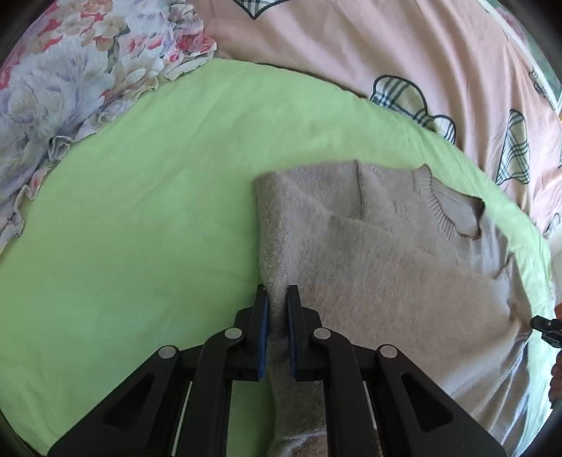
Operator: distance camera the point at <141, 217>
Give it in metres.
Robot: 0.123 metres
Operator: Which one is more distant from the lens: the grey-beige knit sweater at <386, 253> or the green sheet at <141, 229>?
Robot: the grey-beige knit sweater
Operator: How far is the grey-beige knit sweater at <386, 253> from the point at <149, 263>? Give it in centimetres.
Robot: 15.6 centimetres
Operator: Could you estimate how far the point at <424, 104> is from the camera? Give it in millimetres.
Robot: 244 millimetres
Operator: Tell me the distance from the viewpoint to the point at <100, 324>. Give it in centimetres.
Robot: 8.6 centimetres
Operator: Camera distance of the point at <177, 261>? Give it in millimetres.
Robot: 116 millimetres
